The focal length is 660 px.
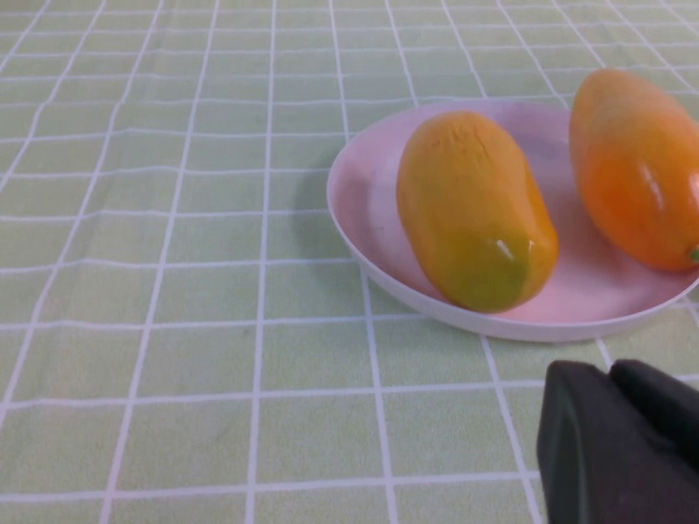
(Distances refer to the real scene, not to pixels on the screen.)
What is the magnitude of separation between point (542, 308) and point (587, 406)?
0.665ft

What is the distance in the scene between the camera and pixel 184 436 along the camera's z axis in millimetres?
242

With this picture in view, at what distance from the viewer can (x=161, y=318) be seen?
28.5cm

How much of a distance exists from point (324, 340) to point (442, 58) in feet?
0.90

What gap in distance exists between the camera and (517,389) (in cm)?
25.9

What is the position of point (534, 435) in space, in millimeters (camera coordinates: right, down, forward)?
(69, 58, 244)

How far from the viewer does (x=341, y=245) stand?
322 millimetres

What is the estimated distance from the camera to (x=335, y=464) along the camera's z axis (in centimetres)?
23.4

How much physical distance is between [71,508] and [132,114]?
10.31 inches

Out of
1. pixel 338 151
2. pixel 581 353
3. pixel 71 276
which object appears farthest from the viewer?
pixel 338 151

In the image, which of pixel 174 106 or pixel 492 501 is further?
pixel 174 106

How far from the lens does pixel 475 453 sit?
0.24 m

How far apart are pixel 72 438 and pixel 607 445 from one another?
0.686 feet

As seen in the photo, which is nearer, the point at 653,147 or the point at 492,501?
the point at 492,501

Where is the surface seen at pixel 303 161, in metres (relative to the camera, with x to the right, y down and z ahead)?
(-0.024, -0.066, 0.375)

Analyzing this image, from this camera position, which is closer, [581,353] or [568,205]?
[581,353]

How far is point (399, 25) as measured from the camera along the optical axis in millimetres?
509

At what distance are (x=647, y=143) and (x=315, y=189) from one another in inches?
6.36

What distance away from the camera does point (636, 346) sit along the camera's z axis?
0.28 m

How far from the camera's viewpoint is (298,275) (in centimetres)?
30.6

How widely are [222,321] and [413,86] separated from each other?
234 millimetres

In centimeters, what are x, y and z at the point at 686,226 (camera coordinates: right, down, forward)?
(13.7, -2.0, 27.0)

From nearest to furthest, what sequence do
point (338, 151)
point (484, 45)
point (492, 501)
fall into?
point (492, 501), point (338, 151), point (484, 45)
